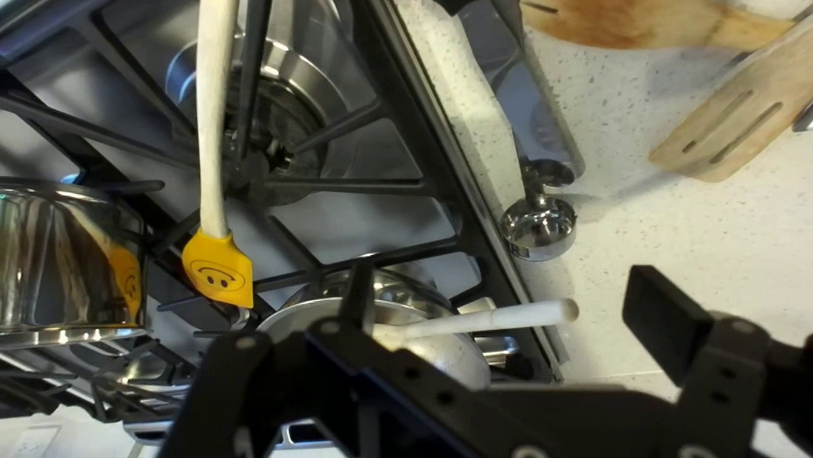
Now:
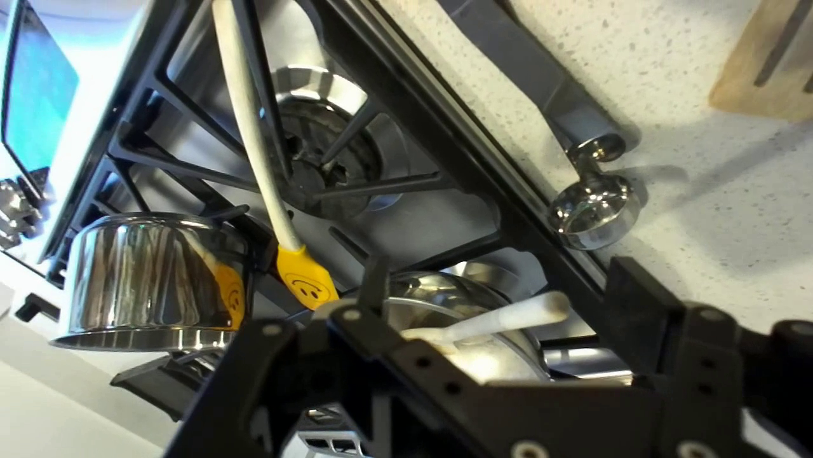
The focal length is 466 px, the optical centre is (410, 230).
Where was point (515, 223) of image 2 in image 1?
[469, 230]
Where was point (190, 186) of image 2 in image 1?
[67, 145]
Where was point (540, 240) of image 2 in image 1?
[482, 245]
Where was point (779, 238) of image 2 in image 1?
[648, 256]
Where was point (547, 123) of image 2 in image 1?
[516, 148]
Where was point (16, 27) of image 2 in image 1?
out of view
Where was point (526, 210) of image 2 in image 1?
[476, 219]
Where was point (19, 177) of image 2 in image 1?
out of view
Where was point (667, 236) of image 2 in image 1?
[573, 248]
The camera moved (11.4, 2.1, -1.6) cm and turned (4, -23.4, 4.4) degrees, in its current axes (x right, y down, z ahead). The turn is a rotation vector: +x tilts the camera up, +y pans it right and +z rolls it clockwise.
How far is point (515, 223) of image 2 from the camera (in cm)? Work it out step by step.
In image 1: (469, 230)
Lens distortion: small
With the camera's turn undone = (469, 230) rotated by (-4, 23.4, -4.4) degrees = (687, 252)
Shift in x = 687 - 515 = 172 px
Pixels from centre = 687 - 410 = 277 px
Depth = (focal length * move right - pixels from centre * move ahead) / shift = (466 * 11.4 - 277 * (-1.6)) / 172 = (5312.4 - (-443.2)) / 172 = 5755.6 / 172 = 33.5 cm
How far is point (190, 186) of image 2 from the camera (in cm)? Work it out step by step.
In image 1: (67, 145)
Lens distortion: small
With the camera's turn undone = (67, 145) rotated by (-4, 23.4, -4.4) degrees = (301, 206)
Shift in x = 301 - 190 = 111 px
Pixels from centre = 301 - 410 = -109 px
Depth = (focal length * move right - pixels from centre * move ahead) / shift = (466 * 11.4 - (-109) * (-1.6)) / 111 = (5312.4 - 174.4) / 111 = 5138 / 111 = 46.3 cm
